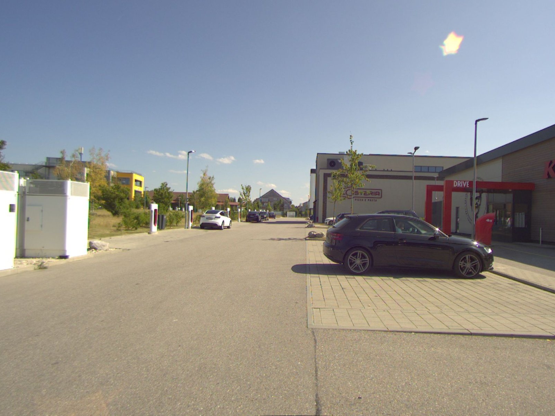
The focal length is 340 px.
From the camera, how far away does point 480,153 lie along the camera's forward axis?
81.3 ft

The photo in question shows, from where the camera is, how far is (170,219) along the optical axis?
3152 centimetres

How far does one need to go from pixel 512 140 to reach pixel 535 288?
18.4m

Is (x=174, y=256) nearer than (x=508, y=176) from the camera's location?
Yes

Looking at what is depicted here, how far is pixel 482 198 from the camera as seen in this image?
82.5 ft

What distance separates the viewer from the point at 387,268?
8.67 metres

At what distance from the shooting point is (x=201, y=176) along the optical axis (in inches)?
2833

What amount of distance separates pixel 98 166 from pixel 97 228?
33.6m

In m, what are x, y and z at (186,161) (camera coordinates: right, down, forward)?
(-7.37, -3.68, 28.27)

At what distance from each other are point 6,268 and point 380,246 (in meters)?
8.85

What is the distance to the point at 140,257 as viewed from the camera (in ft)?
34.5

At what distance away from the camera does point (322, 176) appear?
44.6m

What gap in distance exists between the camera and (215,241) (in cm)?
1610

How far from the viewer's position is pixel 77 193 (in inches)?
439

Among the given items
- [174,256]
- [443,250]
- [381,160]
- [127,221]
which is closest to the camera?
[443,250]

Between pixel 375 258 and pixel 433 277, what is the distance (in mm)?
1318

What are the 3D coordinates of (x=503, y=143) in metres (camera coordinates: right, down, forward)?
(14.81, -4.05, 21.66)

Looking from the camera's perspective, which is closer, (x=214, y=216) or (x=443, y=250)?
(x=443, y=250)

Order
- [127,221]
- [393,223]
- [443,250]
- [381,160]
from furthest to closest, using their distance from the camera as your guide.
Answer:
1. [381,160]
2. [127,221]
3. [393,223]
4. [443,250]

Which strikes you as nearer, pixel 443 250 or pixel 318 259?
pixel 443 250

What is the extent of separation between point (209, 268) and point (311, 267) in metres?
2.51

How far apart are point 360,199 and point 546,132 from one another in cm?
2676

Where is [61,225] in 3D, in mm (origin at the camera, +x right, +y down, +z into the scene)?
(-6379, 499, 10470)
